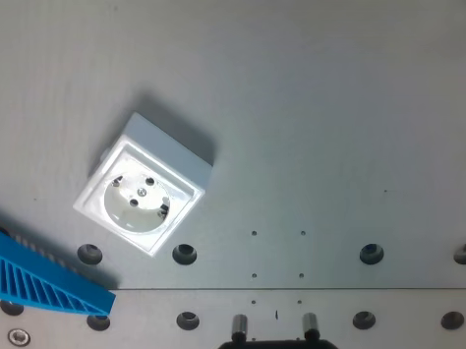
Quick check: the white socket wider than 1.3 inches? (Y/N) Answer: Y
